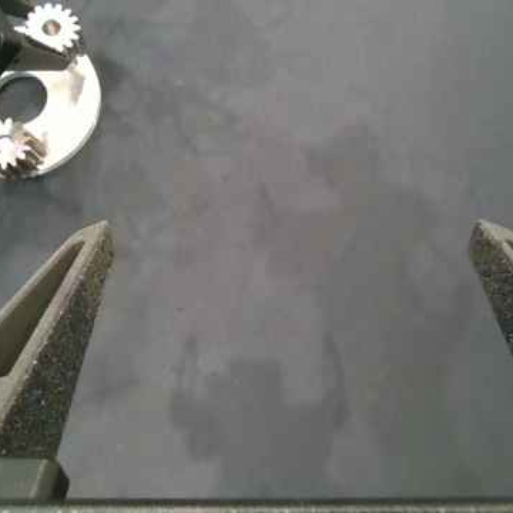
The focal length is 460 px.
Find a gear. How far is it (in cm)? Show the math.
Position in the image: (16, 156)
Edge pixels: (2, 174), (29, 133)
Apparent size = √((29 − 2)² + (174 − 133)²) = 49 px
Physical size ≈ 3.8 cm
Depth = focal length × physical size / apparent size = 460 × 3.8 / 49 = 35.7 cm
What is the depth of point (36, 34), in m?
0.347
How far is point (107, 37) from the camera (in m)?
0.410
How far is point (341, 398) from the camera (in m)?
0.353
